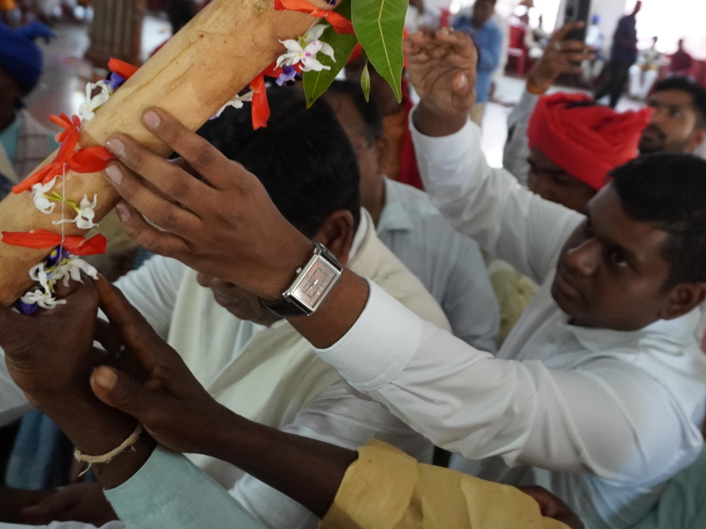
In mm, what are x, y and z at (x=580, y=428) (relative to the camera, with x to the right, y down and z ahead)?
(402, 288, 1318)

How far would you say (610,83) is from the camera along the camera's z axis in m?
11.4

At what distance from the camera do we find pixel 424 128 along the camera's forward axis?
2094 millimetres

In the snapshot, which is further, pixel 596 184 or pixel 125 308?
pixel 596 184

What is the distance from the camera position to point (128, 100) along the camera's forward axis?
816 mm

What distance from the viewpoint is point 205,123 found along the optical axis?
1387 mm

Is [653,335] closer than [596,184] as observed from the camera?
Yes

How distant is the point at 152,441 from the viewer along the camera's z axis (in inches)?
41.0

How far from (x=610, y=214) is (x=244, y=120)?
2.74ft

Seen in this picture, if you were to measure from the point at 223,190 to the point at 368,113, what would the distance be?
1541 millimetres

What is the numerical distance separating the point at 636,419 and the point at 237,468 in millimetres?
737

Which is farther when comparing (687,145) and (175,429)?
(687,145)

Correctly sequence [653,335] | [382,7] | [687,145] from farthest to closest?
[687,145], [653,335], [382,7]

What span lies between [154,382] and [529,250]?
1.48 metres

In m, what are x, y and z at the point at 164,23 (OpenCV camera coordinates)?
(-3.82, -4.93, 15.57)

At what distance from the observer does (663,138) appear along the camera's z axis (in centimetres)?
346

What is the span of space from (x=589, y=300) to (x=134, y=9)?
26.6 feet

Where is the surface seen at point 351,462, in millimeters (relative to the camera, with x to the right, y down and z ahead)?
(-1, 277, 1077)

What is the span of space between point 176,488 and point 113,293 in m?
0.27

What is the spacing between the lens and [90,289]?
962mm

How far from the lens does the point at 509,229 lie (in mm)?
2301

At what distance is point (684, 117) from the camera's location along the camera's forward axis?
3508 mm

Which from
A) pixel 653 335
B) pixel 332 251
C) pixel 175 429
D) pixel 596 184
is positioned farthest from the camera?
pixel 596 184
